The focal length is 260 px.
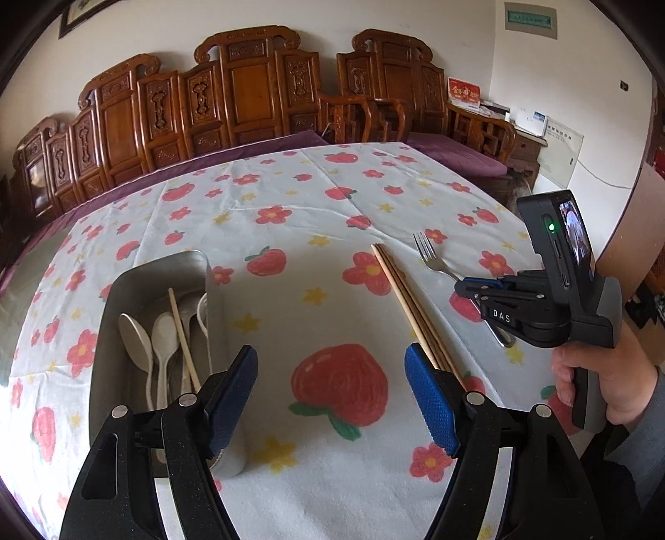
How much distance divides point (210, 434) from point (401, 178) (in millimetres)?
516

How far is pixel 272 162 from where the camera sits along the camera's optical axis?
53.6 cm

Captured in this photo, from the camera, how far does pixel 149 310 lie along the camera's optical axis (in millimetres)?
239

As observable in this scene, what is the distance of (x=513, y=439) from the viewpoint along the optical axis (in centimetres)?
5.7

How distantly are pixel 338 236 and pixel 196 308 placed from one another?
19.6 cm

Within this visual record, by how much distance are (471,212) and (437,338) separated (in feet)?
0.948

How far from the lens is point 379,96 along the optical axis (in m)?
1.094

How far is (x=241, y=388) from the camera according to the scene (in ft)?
0.303

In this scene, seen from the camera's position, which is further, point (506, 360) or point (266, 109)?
point (266, 109)

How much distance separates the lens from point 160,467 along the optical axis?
0.426ft

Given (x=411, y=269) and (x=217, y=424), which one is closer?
(x=217, y=424)

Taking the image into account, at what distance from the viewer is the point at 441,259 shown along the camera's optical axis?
0.302 meters

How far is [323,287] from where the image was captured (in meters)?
0.269

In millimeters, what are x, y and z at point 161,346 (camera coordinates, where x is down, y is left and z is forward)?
(58, 154, 188)

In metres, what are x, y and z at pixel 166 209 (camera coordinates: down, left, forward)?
(-0.140, 0.318, 0.403)

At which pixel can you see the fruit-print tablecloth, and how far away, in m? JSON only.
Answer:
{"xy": [291, 208], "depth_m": 0.384}

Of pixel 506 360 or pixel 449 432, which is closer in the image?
pixel 449 432

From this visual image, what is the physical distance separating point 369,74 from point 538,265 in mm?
1302
